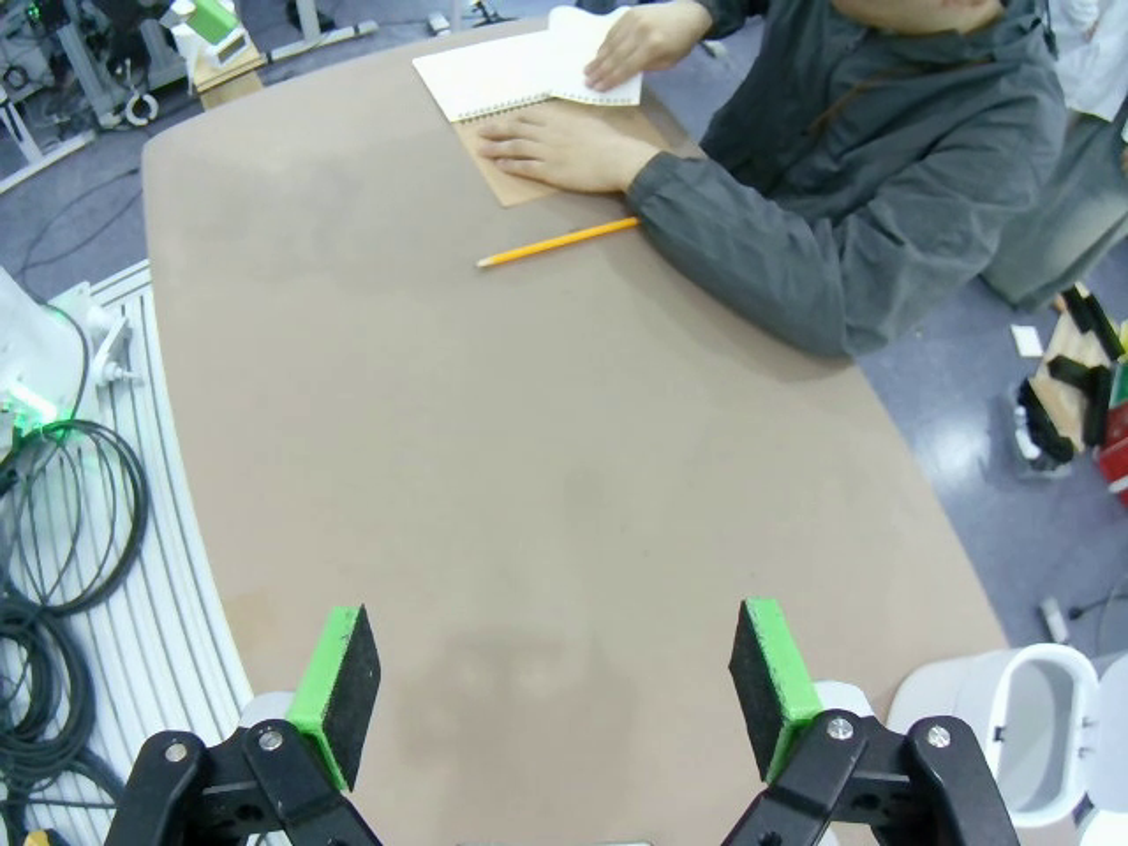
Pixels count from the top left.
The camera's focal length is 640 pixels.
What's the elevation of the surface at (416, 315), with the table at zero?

0.0 cm

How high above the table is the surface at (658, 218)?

5.0 cm

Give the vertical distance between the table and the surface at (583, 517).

0.0 cm

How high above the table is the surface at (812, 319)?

5.4 cm

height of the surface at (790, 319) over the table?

4.7 cm

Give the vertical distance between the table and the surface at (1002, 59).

26.5 cm

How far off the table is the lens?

47.4 cm

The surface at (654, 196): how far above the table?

5.8 cm

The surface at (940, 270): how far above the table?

12.0 cm

